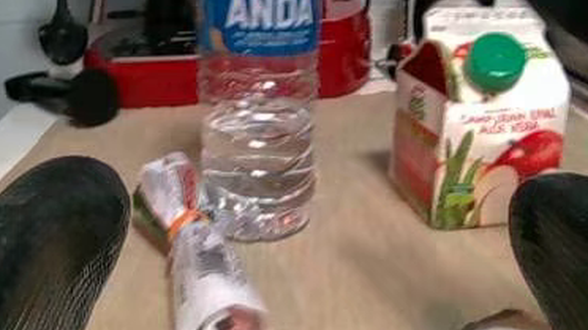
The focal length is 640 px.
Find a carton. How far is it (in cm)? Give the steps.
Location: (471, 139)
Edges: (473, 226), (489, 8)
Size in the image = √((489 - 473)² + (226 - 8)²) = 219 px
True size ≈ 11.4 cm
Distance from the camera = focal length · true size / size in the image = 640 · 11.4 / 219 = 33.3 cm
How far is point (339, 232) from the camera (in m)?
0.339
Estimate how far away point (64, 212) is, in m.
0.081
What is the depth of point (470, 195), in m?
0.326
